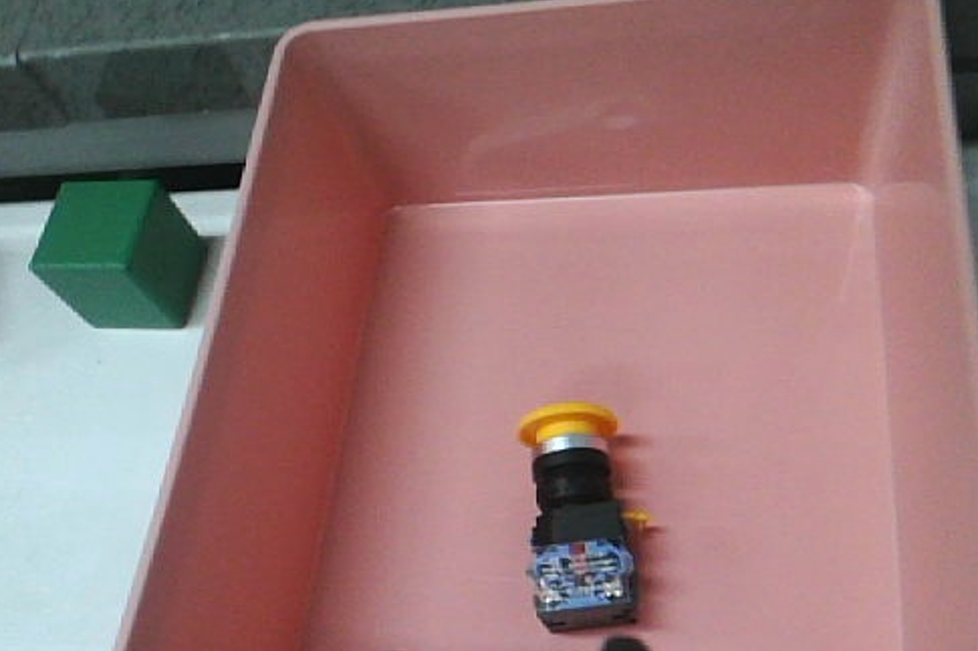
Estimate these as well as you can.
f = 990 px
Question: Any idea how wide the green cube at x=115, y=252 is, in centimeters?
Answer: 7.3 centimeters

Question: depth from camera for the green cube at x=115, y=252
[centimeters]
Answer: 42.7 centimeters

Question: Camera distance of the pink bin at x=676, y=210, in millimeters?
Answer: 434 millimeters

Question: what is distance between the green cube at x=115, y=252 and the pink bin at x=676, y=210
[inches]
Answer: 9.5 inches

